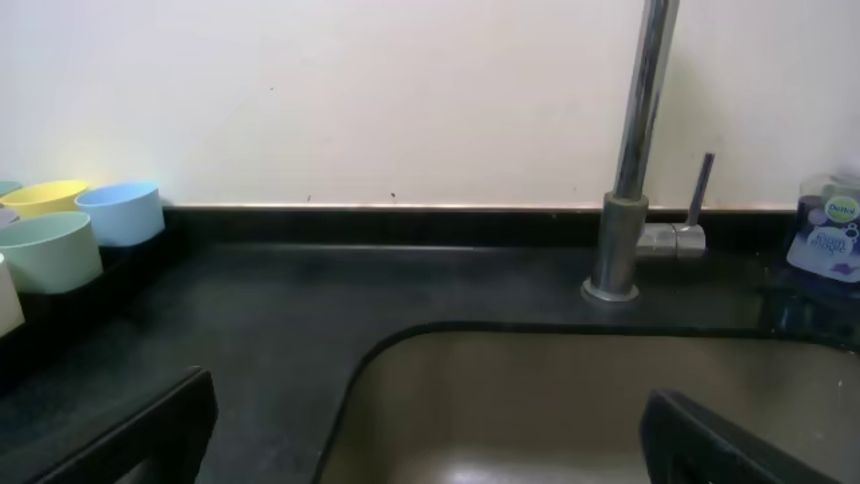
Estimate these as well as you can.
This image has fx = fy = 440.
- Is the green cup at (49,248) left or right of the robot hand?
= left
- Quick check: fingertips to the green cup at (49,248), along the approach axis, how far? Report lengths in centimetres. A rough figure will do. Just the number.
= 25
